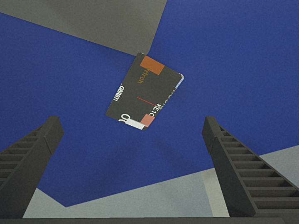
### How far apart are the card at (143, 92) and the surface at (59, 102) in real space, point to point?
9.6 centimeters or so.

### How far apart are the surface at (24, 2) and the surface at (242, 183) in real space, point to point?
19.7 centimeters or so.

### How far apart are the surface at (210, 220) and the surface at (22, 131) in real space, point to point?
24.3 centimeters or so.

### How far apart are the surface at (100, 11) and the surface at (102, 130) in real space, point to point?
13.5 centimeters or so.

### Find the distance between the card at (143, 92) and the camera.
Its depth is about 20.3 centimeters.

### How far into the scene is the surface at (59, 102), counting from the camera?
Roughly 21.0 centimeters from the viewpoint.

